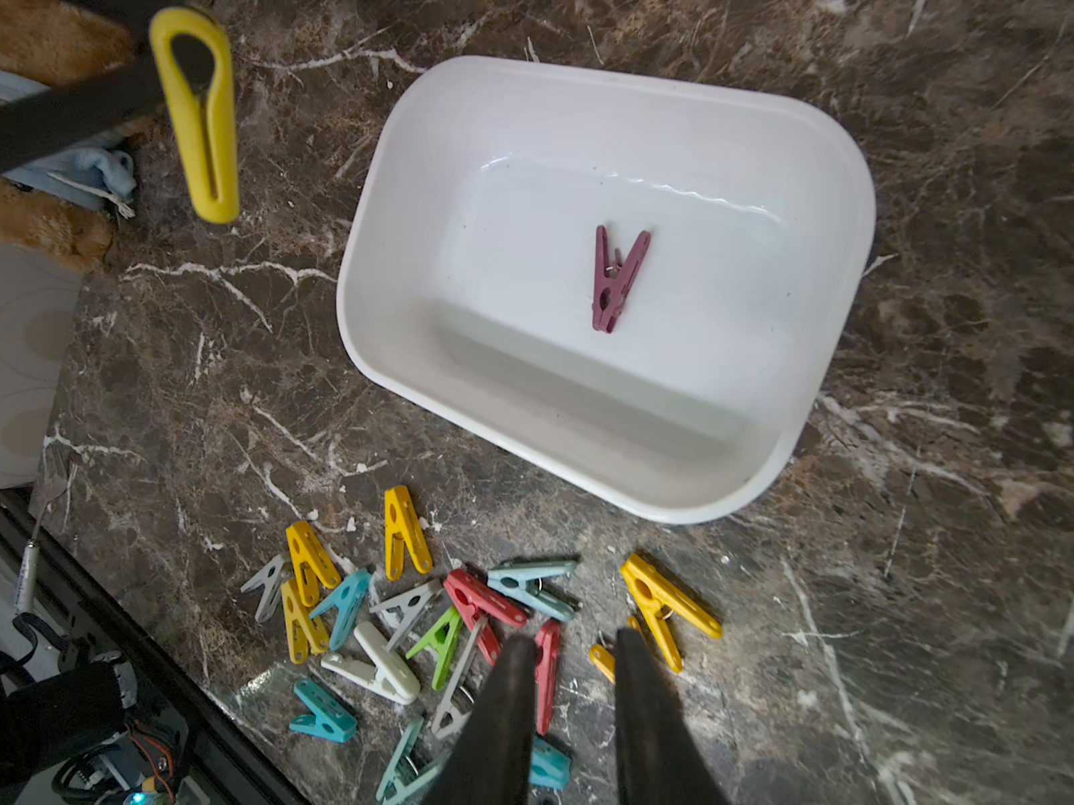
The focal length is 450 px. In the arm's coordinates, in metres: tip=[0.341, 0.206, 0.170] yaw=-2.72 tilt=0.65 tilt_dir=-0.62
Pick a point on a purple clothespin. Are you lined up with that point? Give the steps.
Purple clothespin: pixel (616, 272)
Spot straight below the gripper: (574, 656)
Gap right in the image: about -0.033 m, after correcting for the viewing angle (in raw pixels, the point is right of the landing spot)
Gap up in the image: about 0.132 m
Image right, in the arm's axes = (cos(yaw), sin(yaw)) = (cos(-2.72), sin(-2.72)) = (-0.912, -0.409)
Image up, in the arm's axes = (-sin(yaw), cos(yaw)) = (0.409, -0.912)
Move = gap right * image right + gap up * image up = -0.033 * (-0.912, -0.409) + 0.132 * (0.409, -0.912) = (0.084, -0.107) m
New position = tip + move = (0.341, 0.206) + (0.084, -0.107) = (0.425, 0.099) m
Distance to move = sqrt(0.084^2 + (-0.107)^2) = 0.136 m
Lined up (within 0.02 m)? 0.136 >= 0.02, so no
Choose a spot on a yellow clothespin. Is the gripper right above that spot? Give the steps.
Yellow clothespin: pixel (656, 594)
Spot straight below the gripper: (574, 656)
Gap right in the image: about -0.011 m, after correcting for the viewing angle (in raw pixels, the point is right of the landing spot)
Gap up in the image: about -0.030 m, after correcting for the viewing angle (in raw pixels, the point is above the landing spot)
Image right, in the arm's axes = (cos(yaw), sin(yaw)) = (cos(-2.72), sin(-2.72)) = (-0.912, -0.409)
Image up, in the arm's axes = (-sin(yaw), cos(yaw)) = (0.409, -0.912)
Move = gap right * image right + gap up * image up = -0.011 * (-0.912, -0.409) + (-0.030) * (0.409, -0.912) = (-0.002, 0.032) m
New position = tip + move = (0.341, 0.206) + (-0.002, 0.032) = (0.339, 0.238) m
Distance to move = sqrt((-0.002)^2 + 0.032^2) = 0.032 m
Lined up (within 0.02 m)? 0.032 >= 0.02, so no
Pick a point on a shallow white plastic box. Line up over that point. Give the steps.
Shallow white plastic box: pixel (661, 412)
Spot straight below the gripper: (574, 656)
Gap right in the image: about -0.009 m, after correcting for the viewing angle (in raw pixels, the point is right of the landing spot)
Gap up in the image: about 0.058 m
Image right, in the arm's axes = (cos(yaw), sin(yaw)) = (cos(-2.72), sin(-2.72)) = (-0.912, -0.409)
Image up, in the arm's axes = (-sin(yaw), cos(yaw)) = (0.409, -0.912)
Move = gap right * image right + gap up * image up = -0.009 * (-0.912, -0.409) + 0.058 * (0.409, -0.912) = (0.032, -0.049) m
New position = tip + move = (0.341, 0.206) + (0.032, -0.049) = (0.373, 0.157) m
Distance to move = sqrt(0.032^2 + (-0.049)^2) = 0.059 m
Lined up to begin with (within 0.02 m)? 0.059 >= 0.02, so no
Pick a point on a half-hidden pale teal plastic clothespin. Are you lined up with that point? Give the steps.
Half-hidden pale teal plastic clothespin: pixel (334, 725)
Spot straight below the gripper: (574, 656)
Gap right in the image: about -0.234 m
Gap up in the image: about -0.140 m
Image right, in the arm's axes = (cos(yaw), sin(yaw)) = (cos(-2.72), sin(-2.72)) = (-0.912, -0.409)
Image up, in the arm's axes = (-sin(yaw), cos(yaw)) = (0.409, -0.912)
Move = gap right * image right + gap up * image up = -0.234 * (-0.912, -0.409) + (-0.140) * (0.409, -0.912) = (0.156, 0.223) m
New position = tip + move = (0.341, 0.206) + (0.156, 0.223) = (0.497, 0.429) m
Distance to move = sqrt(0.156^2 + 0.223^2) = 0.272 m
Lined up (within 0.02 m)? 0.272 >= 0.02, so no
